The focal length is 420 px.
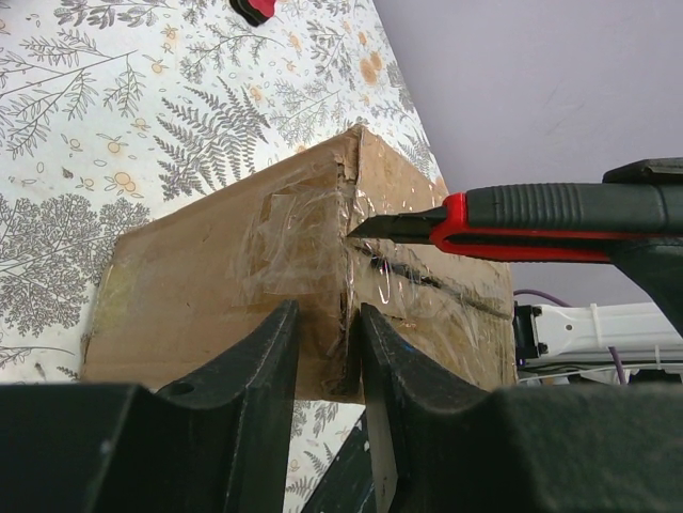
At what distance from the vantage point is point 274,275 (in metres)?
0.161

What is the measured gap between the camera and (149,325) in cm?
22.1

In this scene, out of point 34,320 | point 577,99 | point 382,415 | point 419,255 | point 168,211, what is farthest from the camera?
point 577,99

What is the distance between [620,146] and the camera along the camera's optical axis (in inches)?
25.08

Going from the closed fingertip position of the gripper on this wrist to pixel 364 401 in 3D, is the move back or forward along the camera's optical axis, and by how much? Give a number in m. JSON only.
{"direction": "back", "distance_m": 0.019}

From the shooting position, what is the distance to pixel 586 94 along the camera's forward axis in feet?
2.060

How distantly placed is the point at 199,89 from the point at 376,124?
0.299m

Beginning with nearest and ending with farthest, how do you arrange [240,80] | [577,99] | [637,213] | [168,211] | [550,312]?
1. [637,213]
2. [168,211]
3. [240,80]
4. [550,312]
5. [577,99]

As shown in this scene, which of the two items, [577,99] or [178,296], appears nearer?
[178,296]

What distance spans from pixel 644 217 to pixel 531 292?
776 mm

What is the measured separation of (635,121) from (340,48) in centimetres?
44.7

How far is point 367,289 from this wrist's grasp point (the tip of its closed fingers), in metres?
0.016

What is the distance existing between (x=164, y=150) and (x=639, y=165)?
12.68 inches

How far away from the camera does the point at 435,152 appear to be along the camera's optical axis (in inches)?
30.82

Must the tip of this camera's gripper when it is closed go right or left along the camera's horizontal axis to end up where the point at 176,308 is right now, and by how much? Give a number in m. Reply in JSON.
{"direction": "left", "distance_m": 0.076}

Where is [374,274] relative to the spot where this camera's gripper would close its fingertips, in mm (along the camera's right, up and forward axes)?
(16, 13, 3)

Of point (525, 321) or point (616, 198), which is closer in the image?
point (616, 198)

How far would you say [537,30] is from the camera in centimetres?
62.2

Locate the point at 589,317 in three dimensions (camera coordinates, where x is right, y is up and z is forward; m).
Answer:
(0.310, -0.070, 0.502)

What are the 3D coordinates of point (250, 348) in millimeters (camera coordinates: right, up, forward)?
(-19, -21, 98)

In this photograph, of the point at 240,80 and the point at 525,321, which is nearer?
the point at 240,80

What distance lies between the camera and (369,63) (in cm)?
62.9

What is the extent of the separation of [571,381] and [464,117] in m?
0.537

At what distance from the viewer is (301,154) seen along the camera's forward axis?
0.179 metres

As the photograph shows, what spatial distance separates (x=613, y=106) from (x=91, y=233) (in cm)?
70.5

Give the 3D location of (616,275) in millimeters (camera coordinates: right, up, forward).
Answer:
(509, -27, 744)

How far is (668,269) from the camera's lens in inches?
4.77
